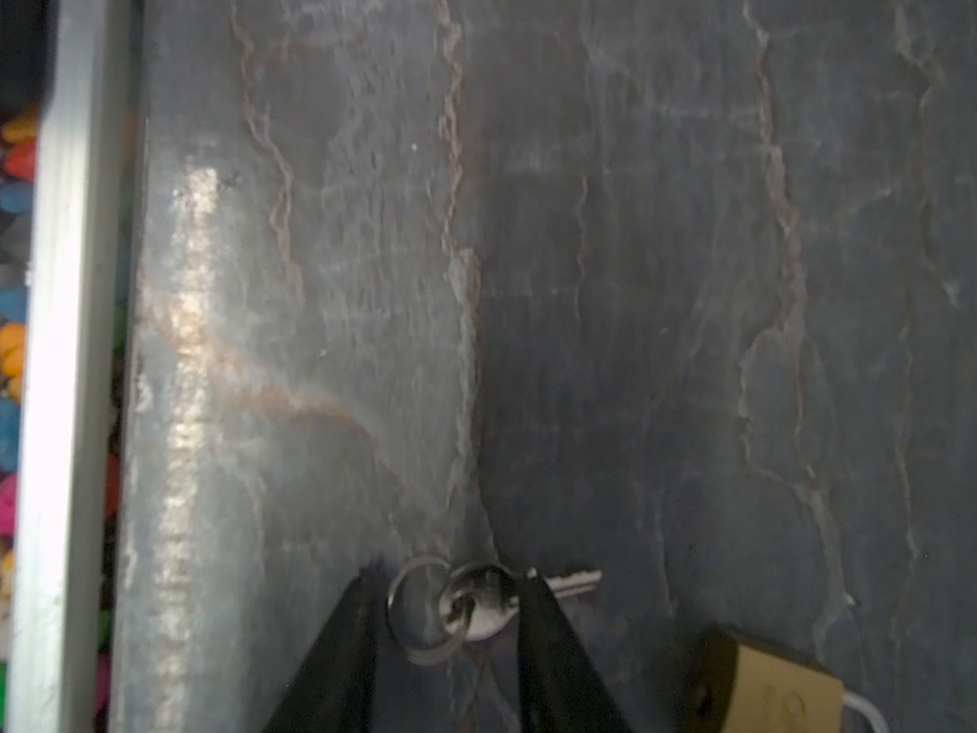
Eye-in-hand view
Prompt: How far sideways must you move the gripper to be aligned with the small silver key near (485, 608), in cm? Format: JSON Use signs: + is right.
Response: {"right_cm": 0.9}

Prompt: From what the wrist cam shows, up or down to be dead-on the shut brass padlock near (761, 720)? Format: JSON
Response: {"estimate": "down"}

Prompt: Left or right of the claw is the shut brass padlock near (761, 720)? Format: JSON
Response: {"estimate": "right"}

